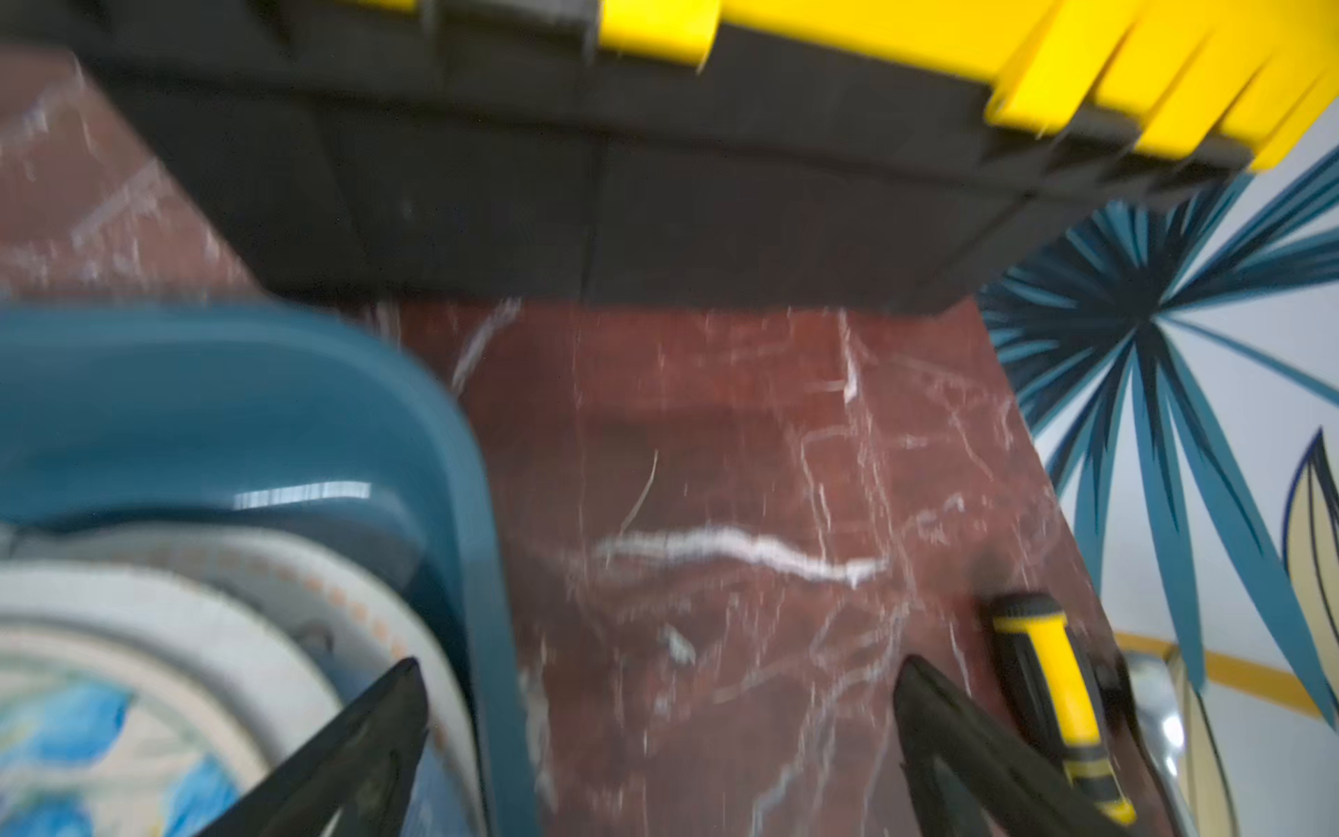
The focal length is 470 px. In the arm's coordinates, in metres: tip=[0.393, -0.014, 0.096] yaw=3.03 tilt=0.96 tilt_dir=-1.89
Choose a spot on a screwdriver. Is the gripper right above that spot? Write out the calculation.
Screwdriver: pixel (1051, 674)
Where the gripper would land: (596, 673)
Gap right in the picture ≈ 0.178 m
Gap up in the picture ≈ 0.001 m
Picture right, in the arm's axes = (cos(yaw), sin(yaw)) = (cos(3.03), sin(3.03)) = (-0.994, 0.111)
Picture up, in the arm's axes = (-sin(yaw), cos(yaw)) = (-0.111, -0.994)
Move = gap right × picture right + gap up × picture up = 0.178 × (-0.994, 0.111) + 0.001 × (-0.111, -0.994) = (-0.177, 0.019) m
New position = tip + move = (0.393, -0.014) + (-0.177, 0.019) = (0.216, 0.005) m
Length of the move = √((-0.177)² + 0.019²) = 0.178 m
Lined up (within 0.02 m)? 0.178 ≥ 0.02, so no
